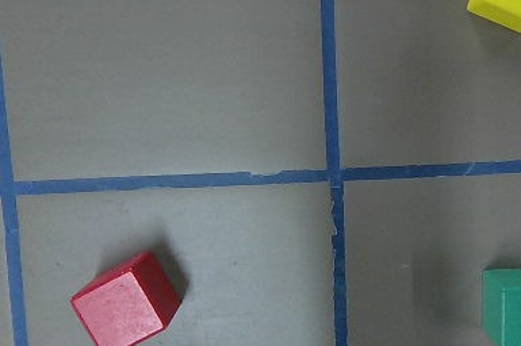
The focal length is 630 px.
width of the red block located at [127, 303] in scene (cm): 6
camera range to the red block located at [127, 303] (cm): 42
